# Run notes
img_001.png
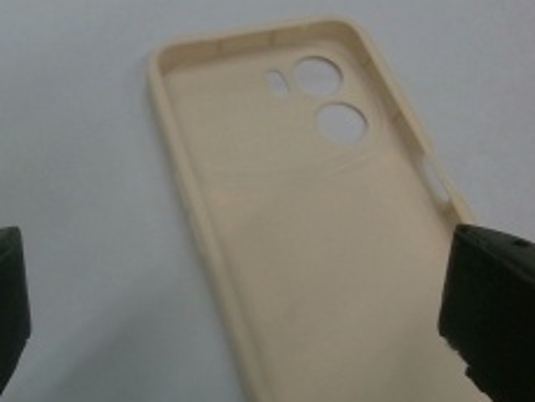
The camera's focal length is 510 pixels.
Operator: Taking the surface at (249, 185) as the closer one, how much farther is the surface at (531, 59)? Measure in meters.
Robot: 0.06
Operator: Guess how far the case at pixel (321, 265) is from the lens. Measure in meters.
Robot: 0.16
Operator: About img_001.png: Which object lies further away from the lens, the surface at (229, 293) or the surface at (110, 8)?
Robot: surface at (110, 8)
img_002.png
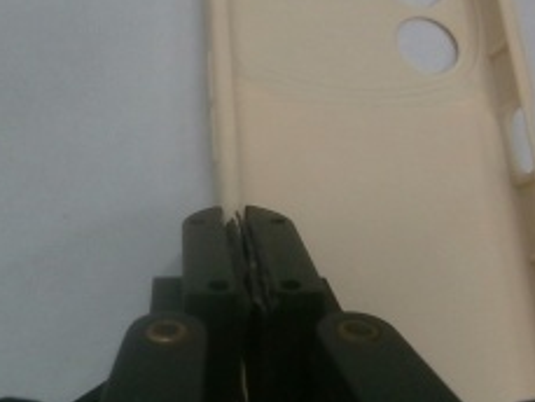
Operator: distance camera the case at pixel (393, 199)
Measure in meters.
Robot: 0.11
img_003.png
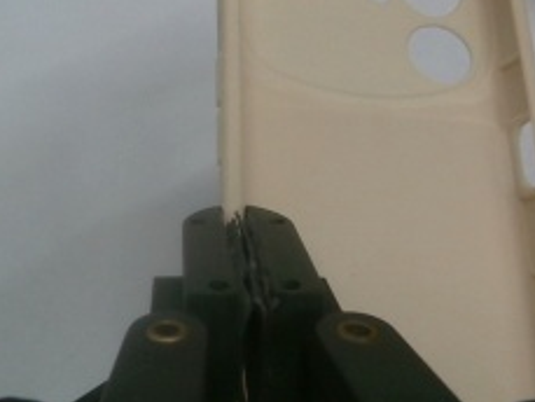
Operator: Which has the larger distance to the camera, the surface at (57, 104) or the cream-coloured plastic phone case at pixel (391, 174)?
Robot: surface at (57, 104)
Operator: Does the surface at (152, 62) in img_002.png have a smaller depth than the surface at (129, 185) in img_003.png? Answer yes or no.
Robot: yes
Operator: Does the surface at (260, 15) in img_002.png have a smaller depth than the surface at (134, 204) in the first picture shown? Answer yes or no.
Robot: yes
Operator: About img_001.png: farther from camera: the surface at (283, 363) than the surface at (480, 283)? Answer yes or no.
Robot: yes
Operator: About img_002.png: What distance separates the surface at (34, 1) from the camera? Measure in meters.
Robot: 0.12
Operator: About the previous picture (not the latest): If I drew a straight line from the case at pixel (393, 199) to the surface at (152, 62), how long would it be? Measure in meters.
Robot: 0.07
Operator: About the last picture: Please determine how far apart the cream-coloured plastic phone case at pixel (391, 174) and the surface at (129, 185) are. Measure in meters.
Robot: 0.10
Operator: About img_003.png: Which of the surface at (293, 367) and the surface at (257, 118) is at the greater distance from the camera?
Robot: surface at (257, 118)
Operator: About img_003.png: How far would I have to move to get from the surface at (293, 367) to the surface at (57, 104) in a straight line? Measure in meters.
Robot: 0.16
